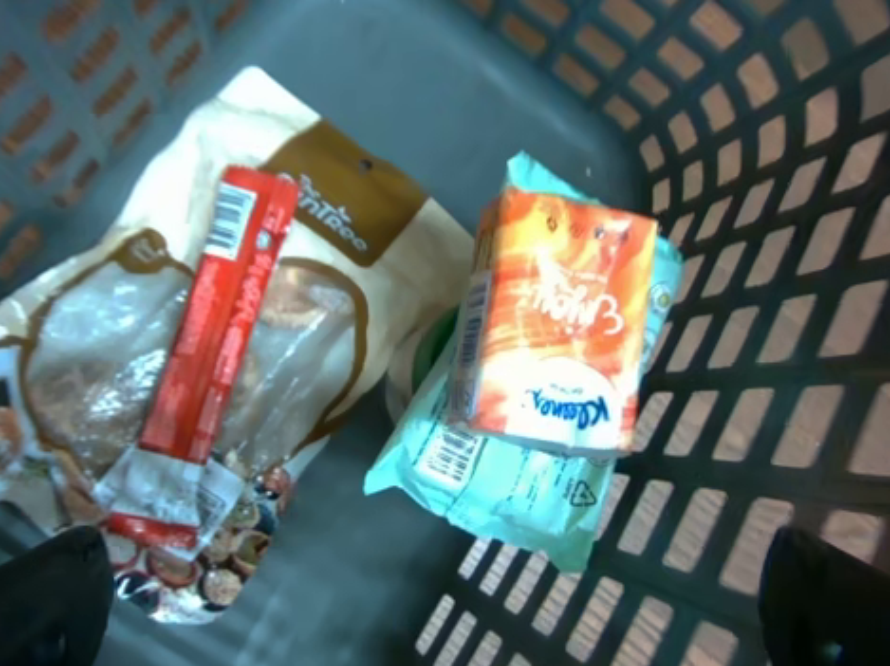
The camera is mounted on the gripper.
**The orange packet near (547,372) and the beige-and-brown Pantree snack bag near (57,359): which of them is farther from the lens?**
the beige-and-brown Pantree snack bag

**check: width of the orange packet near (547,372) < 0.078 meters?**
yes

**From the orange packet near (547,372), how far is the beige-and-brown Pantree snack bag near (57,359)? In meters, please. A rough figure will do.**
0.19 meters

